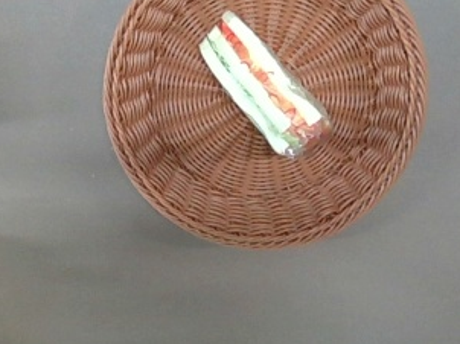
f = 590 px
Tell me the coordinates of the sandwich in the camera's frame of reference, where the axes are x right, y down, z forward, in centimeters. (4.1, -7.5, 49.1)
